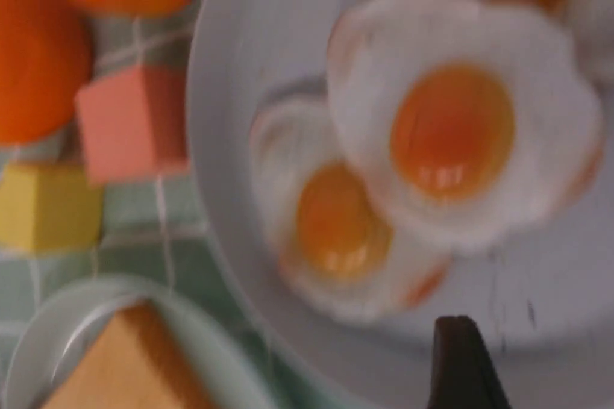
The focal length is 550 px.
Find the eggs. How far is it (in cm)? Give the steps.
Location: (454, 127)
Edges: (334, 127), (602, 127)
Size in the image = 602 - 334 = 268 px
Physical size: about 8.4 cm
Depth = focal length * physical size / size in the image = 550 * 8.4 / 268 = 17.2 cm
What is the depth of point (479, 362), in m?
0.094
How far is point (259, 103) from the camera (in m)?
0.213
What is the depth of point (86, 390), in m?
0.259
